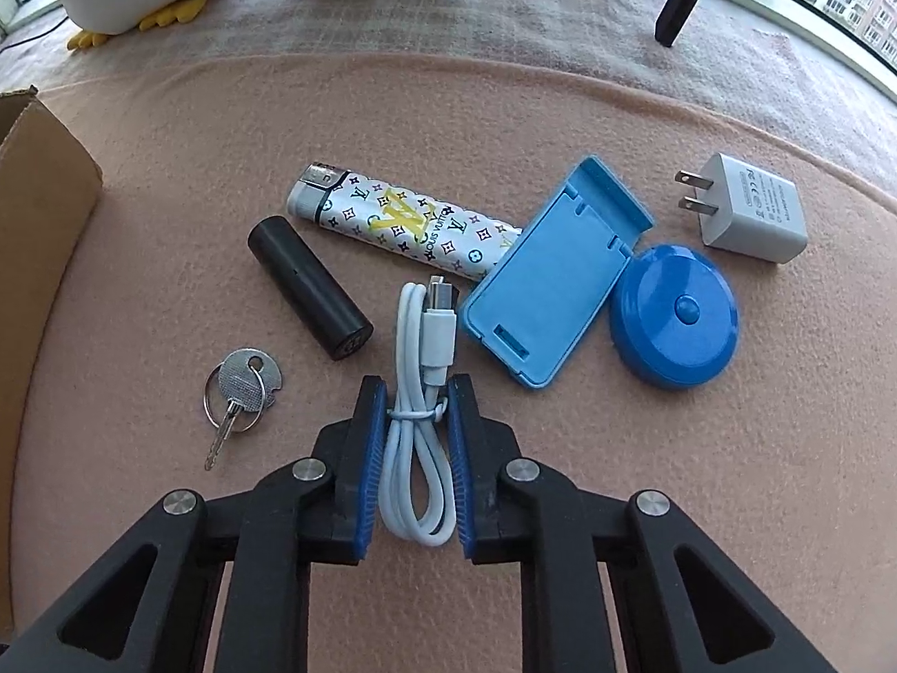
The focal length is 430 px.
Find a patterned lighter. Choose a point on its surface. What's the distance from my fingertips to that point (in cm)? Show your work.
Where the fingertips would meet: at (418, 395), depth ≈ 12.9 cm
Patterned lighter: at (445, 236), depth ≈ 13.7 cm
Ahead = object depth − fingertip depth = 13.7 − 12.9 = 0.8 cm
Right of the fingertips ≈ 0.9 cm
Down from the fingertips ≈ -5.0 cm
Straight-line distance = √(ahead² + right² + down²) = √(0.8² + 0.9² + (-5.0)²) = 5.1 cm
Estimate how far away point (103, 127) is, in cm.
18.6
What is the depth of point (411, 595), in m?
0.103
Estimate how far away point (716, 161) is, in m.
0.136
